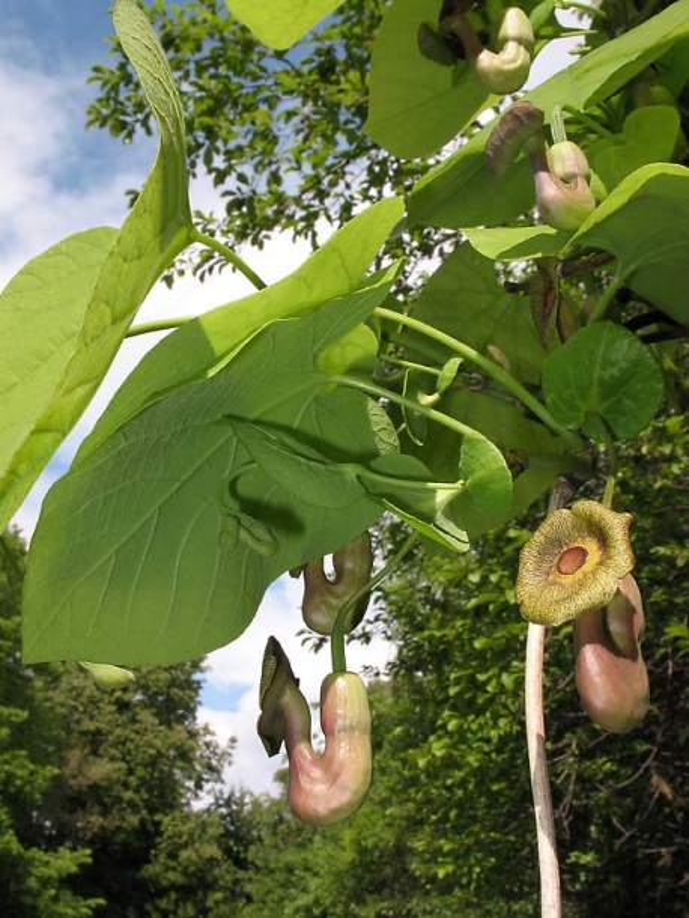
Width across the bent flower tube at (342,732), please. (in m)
~0.023 m

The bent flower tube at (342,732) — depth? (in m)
~0.340 m

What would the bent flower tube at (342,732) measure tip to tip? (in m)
~0.043 m

